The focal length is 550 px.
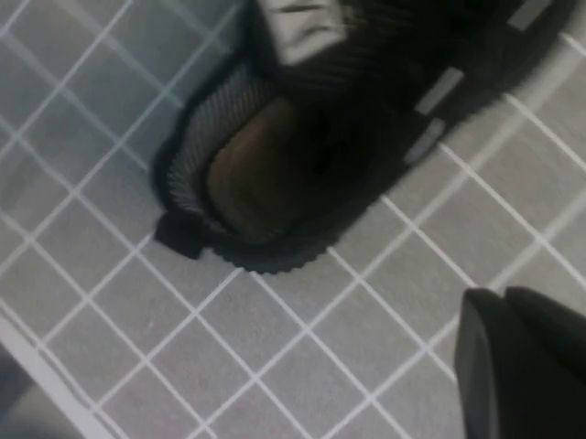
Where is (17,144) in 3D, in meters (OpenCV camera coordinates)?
(-0.152, -0.047, 0.316)

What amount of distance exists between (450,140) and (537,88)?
48 millimetres

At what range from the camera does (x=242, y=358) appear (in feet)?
0.978

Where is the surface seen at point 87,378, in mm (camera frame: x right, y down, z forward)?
(-111, 86, 311)

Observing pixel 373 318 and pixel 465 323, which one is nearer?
pixel 465 323

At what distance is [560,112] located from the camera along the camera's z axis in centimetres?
27.2

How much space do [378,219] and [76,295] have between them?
0.568ft

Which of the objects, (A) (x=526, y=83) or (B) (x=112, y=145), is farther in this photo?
(B) (x=112, y=145)

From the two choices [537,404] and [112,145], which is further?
[112,145]

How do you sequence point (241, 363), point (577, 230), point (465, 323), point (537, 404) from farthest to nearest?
1. point (241, 363)
2. point (577, 230)
3. point (465, 323)
4. point (537, 404)

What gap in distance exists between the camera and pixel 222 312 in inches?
11.78

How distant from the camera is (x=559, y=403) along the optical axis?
0.228ft

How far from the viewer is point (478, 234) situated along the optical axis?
279mm

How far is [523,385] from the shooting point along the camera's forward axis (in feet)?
0.247

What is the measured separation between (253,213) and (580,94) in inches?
6.67

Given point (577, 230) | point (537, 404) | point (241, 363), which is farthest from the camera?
point (241, 363)

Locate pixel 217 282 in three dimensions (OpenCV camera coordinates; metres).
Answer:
(-0.037, 0.031, 0.299)

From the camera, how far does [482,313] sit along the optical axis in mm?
105

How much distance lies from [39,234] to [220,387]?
133 millimetres

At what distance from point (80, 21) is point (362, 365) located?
24.4cm

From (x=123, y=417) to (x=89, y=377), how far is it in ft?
0.096

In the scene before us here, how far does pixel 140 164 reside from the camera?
30.5cm

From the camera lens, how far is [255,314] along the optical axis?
0.297 m
